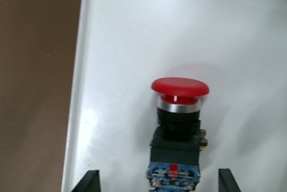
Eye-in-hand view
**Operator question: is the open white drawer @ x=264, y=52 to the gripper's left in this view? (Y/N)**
N

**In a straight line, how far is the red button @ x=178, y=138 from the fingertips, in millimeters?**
About 30 mm from the red button @ x=178, y=138.

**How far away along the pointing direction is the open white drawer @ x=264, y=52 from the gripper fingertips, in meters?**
That'd be 0.042 m.

